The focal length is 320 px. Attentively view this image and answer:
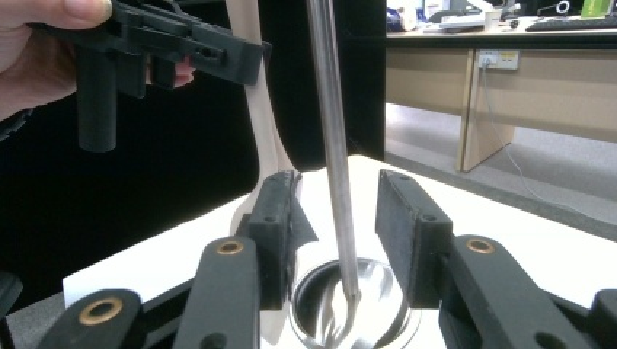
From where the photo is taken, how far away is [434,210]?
0.078 metres

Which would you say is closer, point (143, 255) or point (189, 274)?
point (189, 274)

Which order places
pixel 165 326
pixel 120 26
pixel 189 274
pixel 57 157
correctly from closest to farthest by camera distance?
1. pixel 165 326
2. pixel 120 26
3. pixel 189 274
4. pixel 57 157

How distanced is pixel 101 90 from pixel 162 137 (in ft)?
2.597

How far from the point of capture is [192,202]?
1047 mm

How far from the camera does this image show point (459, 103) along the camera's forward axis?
5.566 ft

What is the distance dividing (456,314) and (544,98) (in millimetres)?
1719

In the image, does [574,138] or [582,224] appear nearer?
[582,224]

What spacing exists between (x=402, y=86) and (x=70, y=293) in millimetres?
1885

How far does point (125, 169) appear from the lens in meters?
0.935

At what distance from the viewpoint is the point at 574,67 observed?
1276mm

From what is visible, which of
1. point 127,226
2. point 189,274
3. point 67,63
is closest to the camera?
point 67,63

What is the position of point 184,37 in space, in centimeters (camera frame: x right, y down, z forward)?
(-6.9, -7.7, 17.6)

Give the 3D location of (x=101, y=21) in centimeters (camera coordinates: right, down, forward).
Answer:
(-10.1, -7.5, 15.4)

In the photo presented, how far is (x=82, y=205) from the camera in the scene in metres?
0.927

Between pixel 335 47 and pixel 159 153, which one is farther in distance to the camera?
pixel 159 153

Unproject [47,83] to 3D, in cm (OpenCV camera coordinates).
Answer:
(-17.6, -6.2, 21.2)

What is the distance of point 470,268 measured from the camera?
0.202 feet

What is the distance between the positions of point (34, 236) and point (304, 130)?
0.954 metres

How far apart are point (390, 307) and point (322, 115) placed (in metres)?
0.225

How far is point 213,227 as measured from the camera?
0.515 metres

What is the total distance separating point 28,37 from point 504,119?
1.814m

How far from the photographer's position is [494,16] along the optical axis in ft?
4.928
